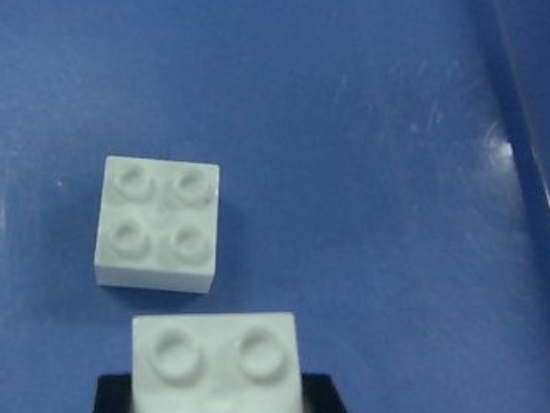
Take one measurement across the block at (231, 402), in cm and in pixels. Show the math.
Real span ≈ 3.1 cm
Edges: (133, 405), (301, 401)
Span in pixels = √((301 − 133)² + (405 − 401)²) = 168 px
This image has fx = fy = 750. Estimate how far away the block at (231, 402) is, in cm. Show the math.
Distance = focal length × real span / span in pixels = 750 × 3.1 / 168 = 13.8 cm
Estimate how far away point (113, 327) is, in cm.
20.9
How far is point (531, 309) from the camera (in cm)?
21.5
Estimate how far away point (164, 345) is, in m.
0.142
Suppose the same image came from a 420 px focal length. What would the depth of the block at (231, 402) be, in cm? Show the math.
Distance = focal length × real span / span in pixels = 420 × 3.1 / 168 = 7.8 cm
